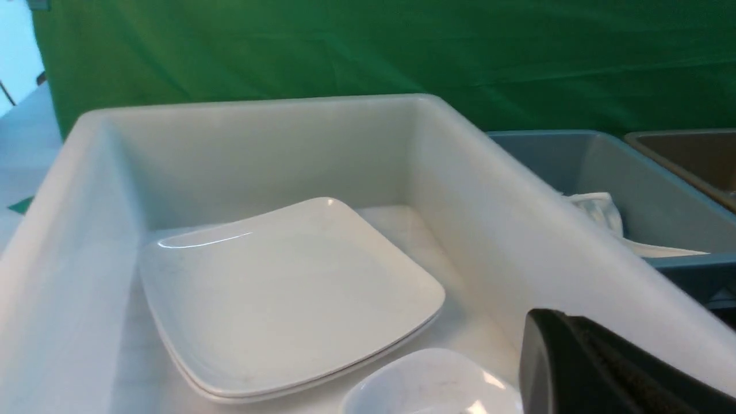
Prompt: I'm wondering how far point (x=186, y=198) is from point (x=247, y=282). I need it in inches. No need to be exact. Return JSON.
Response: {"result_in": 6}

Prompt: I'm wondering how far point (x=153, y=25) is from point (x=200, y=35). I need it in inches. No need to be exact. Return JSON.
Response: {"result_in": 2}

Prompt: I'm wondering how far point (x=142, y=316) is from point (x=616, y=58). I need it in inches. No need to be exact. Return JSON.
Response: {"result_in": 24}

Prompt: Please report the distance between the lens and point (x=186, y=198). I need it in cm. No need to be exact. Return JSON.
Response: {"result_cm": 59}

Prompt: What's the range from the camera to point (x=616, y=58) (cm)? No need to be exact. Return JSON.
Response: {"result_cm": 66}

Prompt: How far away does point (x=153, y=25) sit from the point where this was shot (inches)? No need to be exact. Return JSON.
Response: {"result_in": 24}

